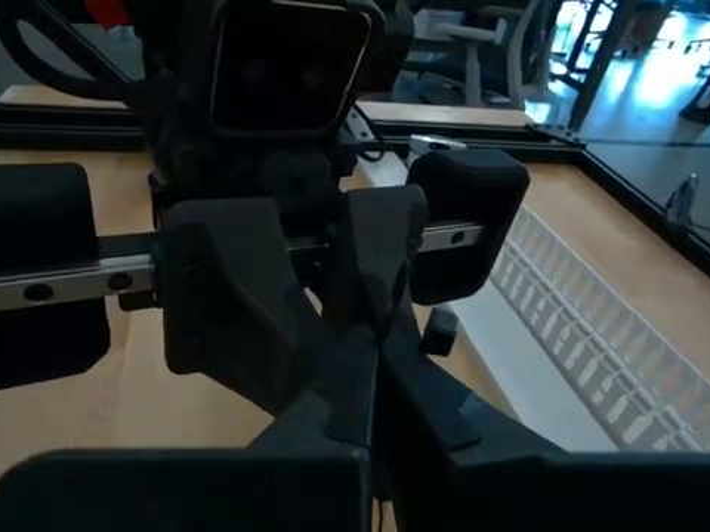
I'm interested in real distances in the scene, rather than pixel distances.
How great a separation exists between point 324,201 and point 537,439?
11.1 cm

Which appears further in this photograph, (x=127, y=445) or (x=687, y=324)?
(x=687, y=324)

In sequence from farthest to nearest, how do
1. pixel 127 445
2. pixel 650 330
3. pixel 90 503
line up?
pixel 650 330
pixel 127 445
pixel 90 503

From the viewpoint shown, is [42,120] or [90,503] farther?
[42,120]

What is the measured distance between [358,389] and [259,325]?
49 millimetres

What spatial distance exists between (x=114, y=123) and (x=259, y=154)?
0.408 metres

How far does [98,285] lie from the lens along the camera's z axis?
12.5cm

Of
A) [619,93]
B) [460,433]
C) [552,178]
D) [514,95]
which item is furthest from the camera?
[619,93]

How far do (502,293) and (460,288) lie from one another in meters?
0.200

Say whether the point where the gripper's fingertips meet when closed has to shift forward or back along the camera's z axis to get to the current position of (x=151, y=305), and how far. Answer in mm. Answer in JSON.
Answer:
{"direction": "forward", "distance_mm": 30}

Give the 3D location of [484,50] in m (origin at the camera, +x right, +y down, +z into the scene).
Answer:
(0.518, -0.867, 1.972)

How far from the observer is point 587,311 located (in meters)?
0.372

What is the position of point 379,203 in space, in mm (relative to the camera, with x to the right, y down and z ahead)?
(7, -18, 142)

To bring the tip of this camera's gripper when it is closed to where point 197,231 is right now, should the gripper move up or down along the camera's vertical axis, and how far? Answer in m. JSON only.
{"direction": "up", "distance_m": 0.028}

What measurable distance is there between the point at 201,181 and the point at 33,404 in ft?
0.661

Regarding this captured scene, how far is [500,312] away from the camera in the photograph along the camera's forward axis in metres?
0.373

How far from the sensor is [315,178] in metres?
0.159

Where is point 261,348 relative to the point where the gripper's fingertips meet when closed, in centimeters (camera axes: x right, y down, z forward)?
(-2.8, 0.2, 1.2)

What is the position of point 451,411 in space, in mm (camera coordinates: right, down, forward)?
(14, 21, 69)

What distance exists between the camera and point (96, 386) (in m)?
0.274

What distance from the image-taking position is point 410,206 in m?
0.145

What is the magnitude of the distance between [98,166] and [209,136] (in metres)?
0.363

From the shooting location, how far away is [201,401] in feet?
0.912

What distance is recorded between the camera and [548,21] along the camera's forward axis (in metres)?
2.010

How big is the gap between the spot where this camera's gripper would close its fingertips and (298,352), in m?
0.017

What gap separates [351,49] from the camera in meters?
0.139

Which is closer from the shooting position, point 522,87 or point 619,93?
point 522,87
